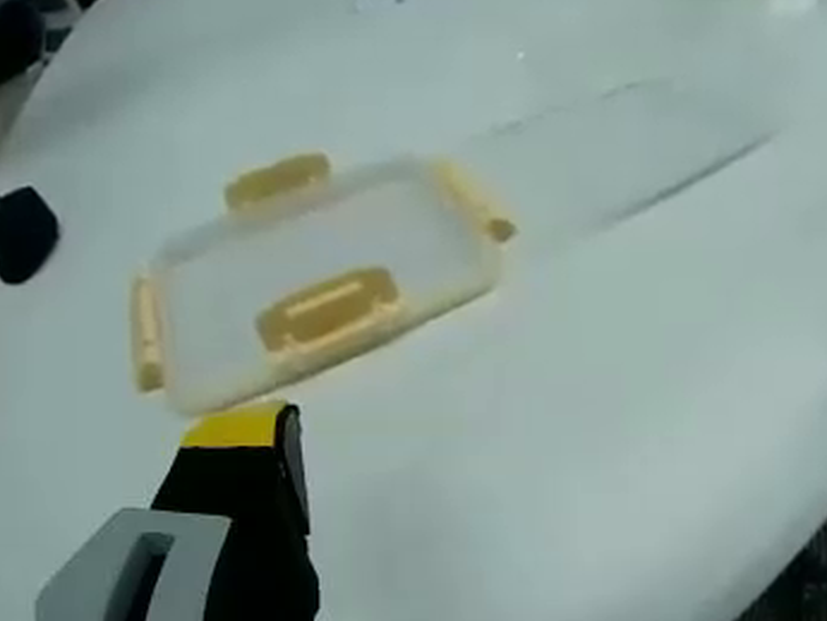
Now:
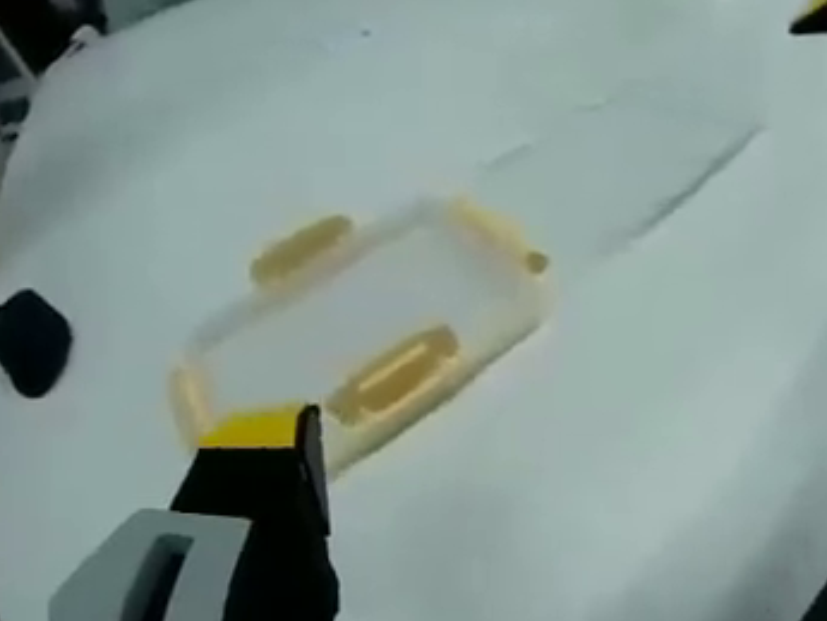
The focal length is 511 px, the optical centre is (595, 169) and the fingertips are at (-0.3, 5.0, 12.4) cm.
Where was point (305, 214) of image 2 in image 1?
[292, 150]
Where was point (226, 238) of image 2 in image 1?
[219, 167]
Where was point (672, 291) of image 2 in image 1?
[642, 279]
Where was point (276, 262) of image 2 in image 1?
[250, 189]
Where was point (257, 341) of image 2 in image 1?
[222, 264]
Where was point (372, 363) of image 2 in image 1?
[304, 291]
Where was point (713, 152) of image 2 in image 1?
[722, 150]
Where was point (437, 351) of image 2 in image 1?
[372, 293]
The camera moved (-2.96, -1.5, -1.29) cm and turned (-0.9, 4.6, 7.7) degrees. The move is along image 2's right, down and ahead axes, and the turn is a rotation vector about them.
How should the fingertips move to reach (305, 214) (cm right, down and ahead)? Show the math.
Same point in image 1: (292, 150)
Lens distortion: significant, but it mostly cancels in the depth
With the camera's turn undone = (292, 150) rotated by (0.9, -4.6, -7.7) degrees = (233, 187)
Parallax in x = 233 − 305 = -72 px
Pixels from centre = 233 − 595 = -362 px
Depth = (focal length × move right − pixels from centre × move ahead) ÷ parallax = (511 × (-2.96) − (-362) × (-1.29)) ÷ (-72) = (-1512.56 − 466.98) ÷ (-72) = -1979.54 ÷ (-72) = 27.5 cm
Right of the camera ≈ -17.7 cm
Down from the camera ≈ 2.7 cm
From the fingertips = (right, down, depth) − fingertips = (-17.7, 2.7, 27.5) − (-0.3, 5.0, 12.4) = (-17.4, -2.3, 15.1) cm
Would the fingertips close on that exact spot? no
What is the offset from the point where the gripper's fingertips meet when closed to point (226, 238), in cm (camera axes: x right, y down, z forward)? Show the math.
Same point in image 1: (219, 167)
Lens distortion: too large to triangulate
Depth ≈ 25.7 cm
Right of the camera ≈ -23.2 cm
Down from the camera ≈ 4.3 cm
From the fingertips = (right, down, depth) − fingertips = (-23.2, 4.3, 25.7) − (-0.3, 5.0, 12.4) = (-22.9, -0.7, 13.3) cm
Would the fingertips close on that exact spot? no
